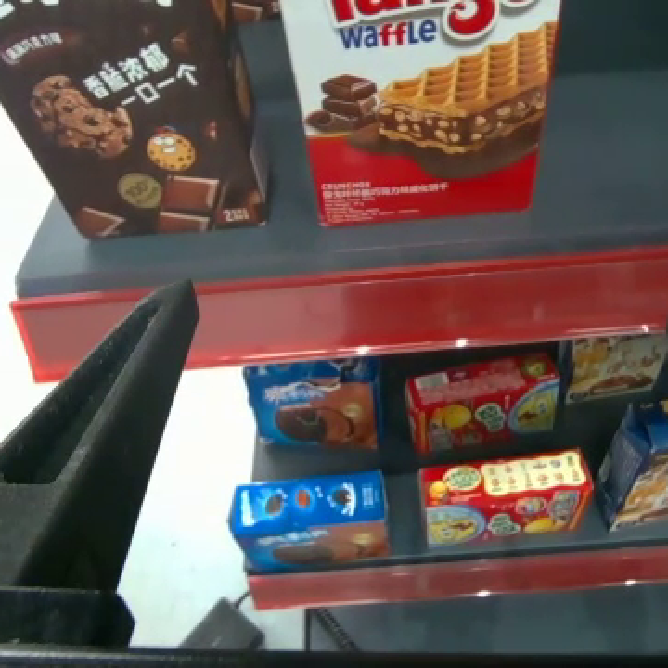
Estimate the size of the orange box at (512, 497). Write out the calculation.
Real span ≈ 14.7 cm
Edge pixels: (425, 508), (593, 487)
Apparent span = √((593 - 425)² + (508 - 487)²) = 169 px
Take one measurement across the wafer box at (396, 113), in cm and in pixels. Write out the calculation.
Real span ≈ 9.4 cm
Edge pixels: (303, 113), (544, 113)
Apparent span = 544 - 303 = 241 px
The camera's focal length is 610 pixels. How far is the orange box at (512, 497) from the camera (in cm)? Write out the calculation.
Distance = focal length · real span / apparent span = 610 · 14.7 / 169 = 53.1 cm
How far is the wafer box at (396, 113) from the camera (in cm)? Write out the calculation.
Distance = focal length · real span / apparent span = 610 · 9.4 / 241 = 23.8 cm
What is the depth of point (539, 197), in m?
0.276
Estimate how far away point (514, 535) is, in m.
0.562
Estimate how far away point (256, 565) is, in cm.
54.4
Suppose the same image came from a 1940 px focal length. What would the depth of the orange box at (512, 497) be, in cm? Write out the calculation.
Distance = focal length · real span / apparent span = 1940 · 14.7 / 169 = 168.7 cm
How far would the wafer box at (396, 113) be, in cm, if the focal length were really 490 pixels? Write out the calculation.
Distance = focal length · real span / apparent span = 490 · 9.4 / 241 = 19.1 cm
